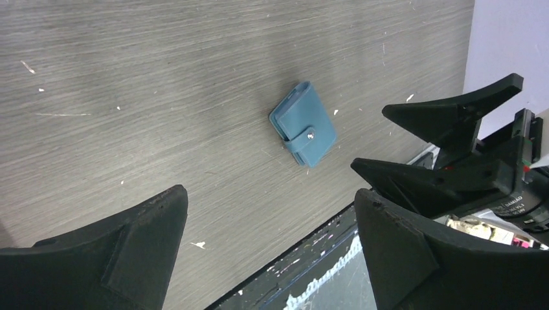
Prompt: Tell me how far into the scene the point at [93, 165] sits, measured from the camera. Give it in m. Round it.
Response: Maybe 0.25 metres.

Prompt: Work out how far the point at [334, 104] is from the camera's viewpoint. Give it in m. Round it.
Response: The depth is 0.44 metres.

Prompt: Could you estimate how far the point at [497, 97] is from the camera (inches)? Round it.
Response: I'd say 10 inches.

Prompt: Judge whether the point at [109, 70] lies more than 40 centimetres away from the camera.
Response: No

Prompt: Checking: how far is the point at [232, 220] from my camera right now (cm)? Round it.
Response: I'd say 37 centimetres.

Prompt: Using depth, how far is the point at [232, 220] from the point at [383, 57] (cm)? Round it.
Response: That's roughly 38 centimetres.

